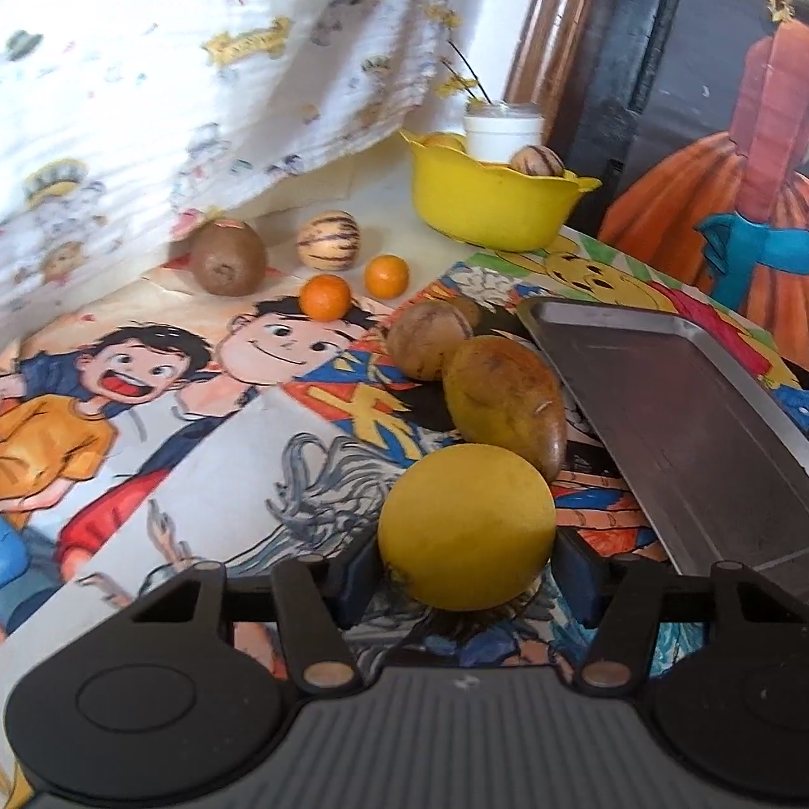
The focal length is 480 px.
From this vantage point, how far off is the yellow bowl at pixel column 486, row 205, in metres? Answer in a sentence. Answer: From where the picture was taken, the yellow bowl at pixel column 486, row 205 is about 0.417 metres away.
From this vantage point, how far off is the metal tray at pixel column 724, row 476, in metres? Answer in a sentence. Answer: From where the picture was taken, the metal tray at pixel column 724, row 476 is about 0.264 metres away.
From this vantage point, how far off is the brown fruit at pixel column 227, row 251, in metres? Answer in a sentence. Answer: From where the picture was taken, the brown fruit at pixel column 227, row 251 is about 0.258 metres away.
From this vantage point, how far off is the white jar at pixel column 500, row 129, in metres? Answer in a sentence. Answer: From where the picture was taken, the white jar at pixel column 500, row 129 is about 0.391 metres away.
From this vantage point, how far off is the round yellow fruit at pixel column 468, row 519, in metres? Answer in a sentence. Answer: From where the picture was taken, the round yellow fruit at pixel column 468, row 519 is about 0.125 metres away.
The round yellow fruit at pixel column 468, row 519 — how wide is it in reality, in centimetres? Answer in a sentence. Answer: Edge to edge, the round yellow fruit at pixel column 468, row 519 spans 5.1 centimetres.
